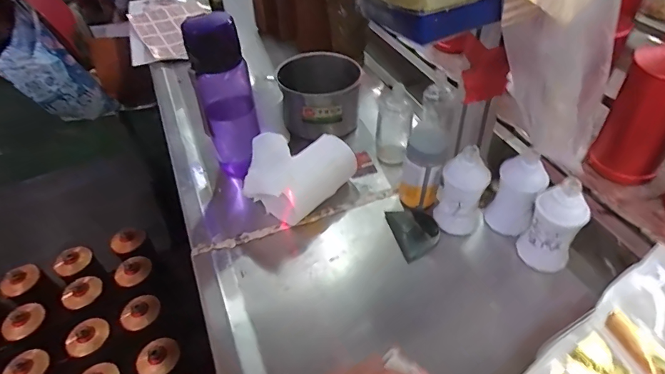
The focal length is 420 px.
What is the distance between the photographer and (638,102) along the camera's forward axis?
499 mm

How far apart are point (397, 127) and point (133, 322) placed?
2.410 ft

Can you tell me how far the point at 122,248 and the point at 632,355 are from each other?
1.10 m

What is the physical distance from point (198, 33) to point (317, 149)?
20.9 cm

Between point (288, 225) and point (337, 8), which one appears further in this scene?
point (337, 8)

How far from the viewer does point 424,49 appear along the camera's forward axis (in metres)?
0.86

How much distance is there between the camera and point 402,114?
61.6cm

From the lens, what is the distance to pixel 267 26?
103.4 cm

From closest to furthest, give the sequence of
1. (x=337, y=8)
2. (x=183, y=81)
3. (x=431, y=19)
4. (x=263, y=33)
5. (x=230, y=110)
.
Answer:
1. (x=431, y=19)
2. (x=230, y=110)
3. (x=337, y=8)
4. (x=183, y=81)
5. (x=263, y=33)

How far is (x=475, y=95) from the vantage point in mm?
510

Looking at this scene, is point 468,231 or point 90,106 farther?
point 90,106

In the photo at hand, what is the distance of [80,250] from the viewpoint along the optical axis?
108.2cm

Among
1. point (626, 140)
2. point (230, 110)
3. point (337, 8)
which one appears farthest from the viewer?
point (337, 8)

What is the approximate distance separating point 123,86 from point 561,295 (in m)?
1.23

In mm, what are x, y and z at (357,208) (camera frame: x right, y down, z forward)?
(36, 31, 598)

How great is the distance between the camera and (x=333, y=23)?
2.802ft

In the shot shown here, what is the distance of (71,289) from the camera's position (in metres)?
1.02

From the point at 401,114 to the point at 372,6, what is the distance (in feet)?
0.71

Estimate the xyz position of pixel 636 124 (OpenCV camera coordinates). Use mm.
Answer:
(382, -78, 511)

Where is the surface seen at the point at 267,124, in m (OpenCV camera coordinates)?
(-0.103, -0.101, 0.684)

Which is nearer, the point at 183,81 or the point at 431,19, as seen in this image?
the point at 431,19

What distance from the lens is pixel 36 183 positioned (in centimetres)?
159.3

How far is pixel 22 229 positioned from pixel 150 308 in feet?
2.67
